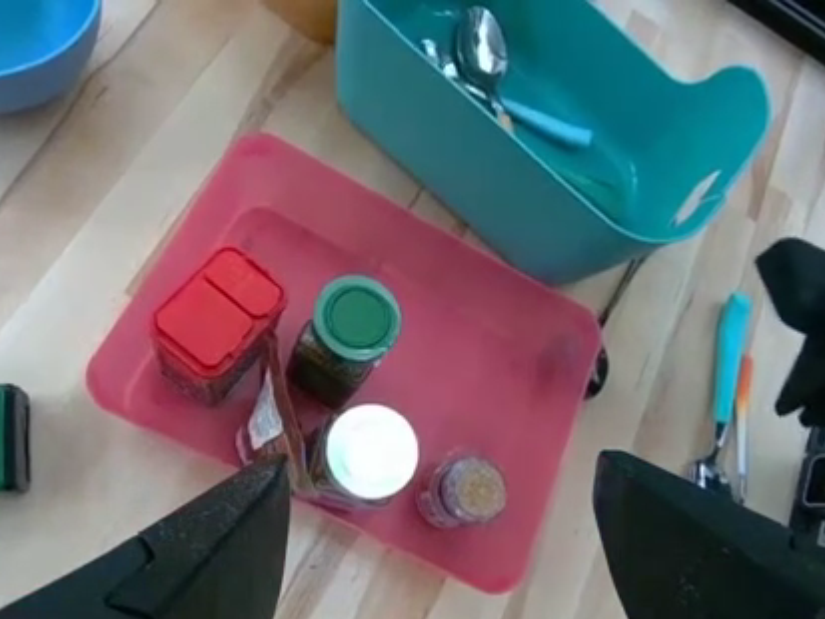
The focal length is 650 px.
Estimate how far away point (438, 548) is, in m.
0.403
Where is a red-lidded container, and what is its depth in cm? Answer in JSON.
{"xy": [214, 320], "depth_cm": 32.7}
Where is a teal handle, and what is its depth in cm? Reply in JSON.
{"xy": [734, 318], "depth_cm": 50.8}
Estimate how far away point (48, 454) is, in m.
0.366
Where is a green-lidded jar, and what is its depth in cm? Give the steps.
Position in the image: (348, 338)
Edge pixels: (308, 322), (380, 358)
Size in the image = √((380 - 308)² + (358 - 322)²) = 80 px
Actual size ≈ 3.9 cm
Distance from the camera = focal length · actual size / size in the image = 650 · 3.9 / 80 = 31.7 cm
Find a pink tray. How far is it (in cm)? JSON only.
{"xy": [482, 376], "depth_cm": 44.8}
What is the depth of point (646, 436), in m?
0.470
